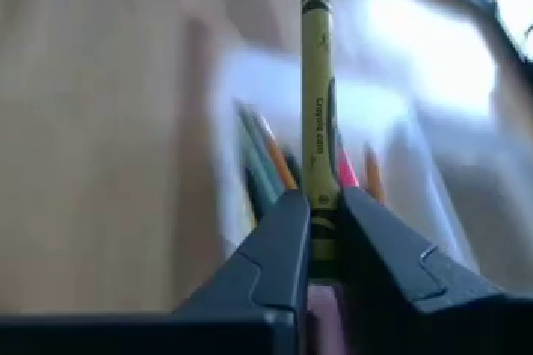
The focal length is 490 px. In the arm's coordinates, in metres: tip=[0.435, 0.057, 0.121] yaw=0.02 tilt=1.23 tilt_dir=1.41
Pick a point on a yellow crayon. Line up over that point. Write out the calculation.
Yellow crayon: pixel (314, 77)
Spot straight below the gripper: (318, 205)
Gap right in the picture ≈ -0.009 m
Gap up in the picture ≈ 0.023 m
Picture right, in the arm's axes = (cos(yaw), sin(yaw)) = (cos(0.02), sin(0.02)) = (1.000, 0.020)
Picture up, in the arm's axes = (-sin(yaw), cos(yaw)) = (-0.020, 1.000)
Move = gap right × picture right + gap up × picture up = -0.009 × (1.000, 0.020) + 0.023 × (-0.020, 1.000) = (-0.009, 0.023) m
Target = tip + move = (0.435, 0.057) + (-0.009, 0.023) = (0.426, 0.080) m
Length of the move = √((-0.009)² + 0.023²) = 0.025 m
Already lined up (within 0.02 m)? 0.025 ≥ 0.02, so no
